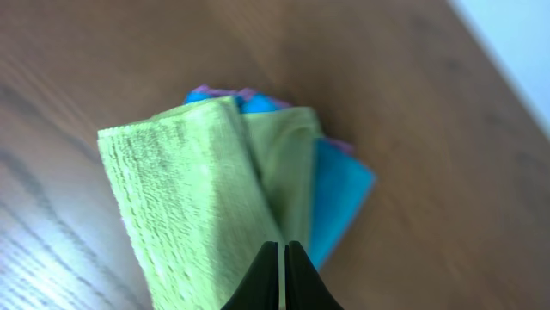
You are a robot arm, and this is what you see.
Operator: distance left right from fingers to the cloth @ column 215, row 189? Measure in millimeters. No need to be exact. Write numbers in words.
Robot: thirty-eight millimetres left
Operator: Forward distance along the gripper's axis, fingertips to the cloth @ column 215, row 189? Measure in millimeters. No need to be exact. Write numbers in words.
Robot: seventy-seven millimetres
